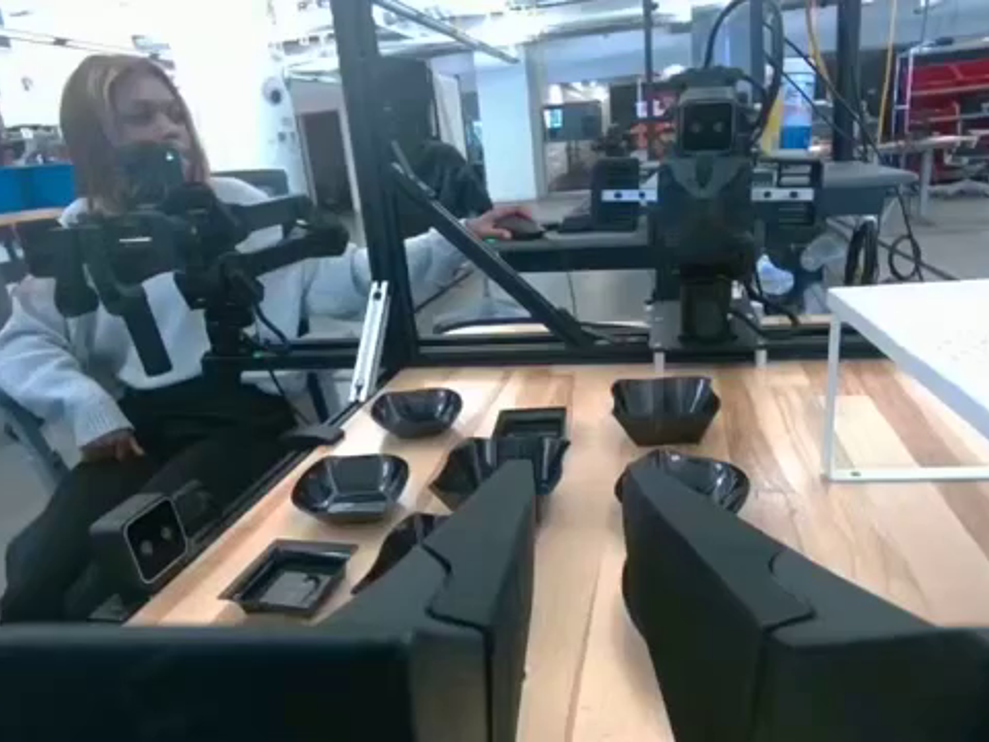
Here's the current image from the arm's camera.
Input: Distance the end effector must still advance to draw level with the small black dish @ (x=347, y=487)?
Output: 355 mm.
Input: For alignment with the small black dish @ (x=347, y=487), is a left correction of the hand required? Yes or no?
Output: Yes.
